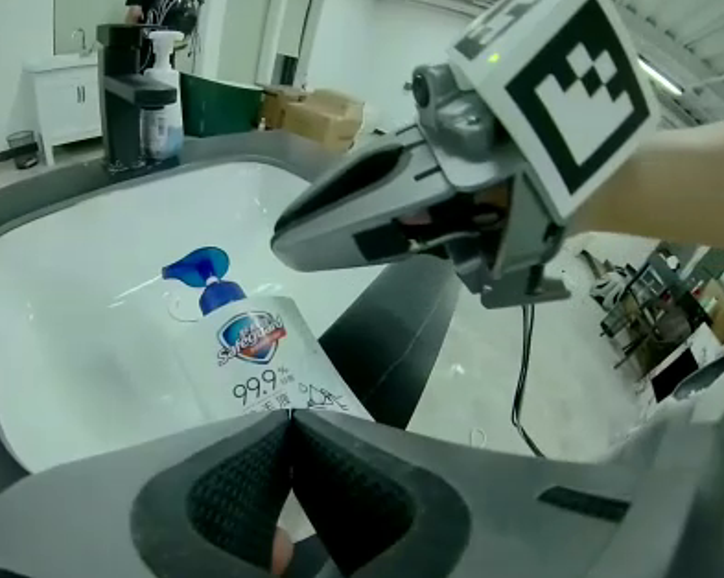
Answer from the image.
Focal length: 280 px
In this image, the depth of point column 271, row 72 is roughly 134.3 inches.
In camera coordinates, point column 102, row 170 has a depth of 9.5 inches.
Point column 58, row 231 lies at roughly 7.2 inches from the camera.
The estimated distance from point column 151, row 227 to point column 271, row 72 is 180.8 inches.
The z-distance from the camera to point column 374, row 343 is 9.8 inches.
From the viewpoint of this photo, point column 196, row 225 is 13.9 inches away.
